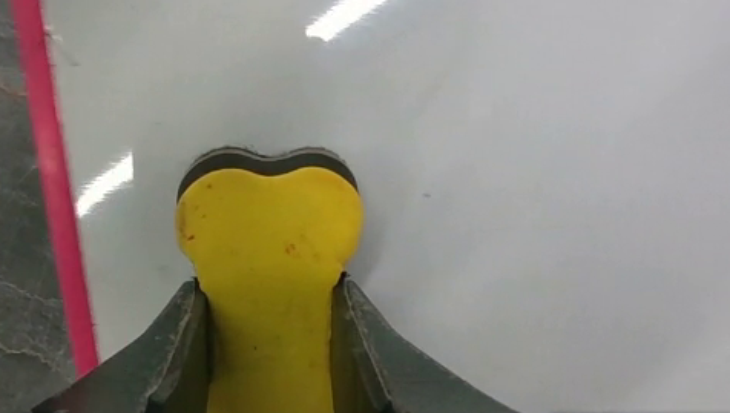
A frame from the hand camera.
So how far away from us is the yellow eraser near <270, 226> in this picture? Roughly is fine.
It's about 13 cm away.
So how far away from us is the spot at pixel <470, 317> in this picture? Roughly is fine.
It's about 17 cm away.
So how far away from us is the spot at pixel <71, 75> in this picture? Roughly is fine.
It's about 13 cm away.
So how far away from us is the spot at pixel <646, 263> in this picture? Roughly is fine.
It's about 17 cm away.
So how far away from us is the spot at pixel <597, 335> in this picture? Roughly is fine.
It's about 18 cm away.
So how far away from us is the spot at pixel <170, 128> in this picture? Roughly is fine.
It's about 14 cm away.
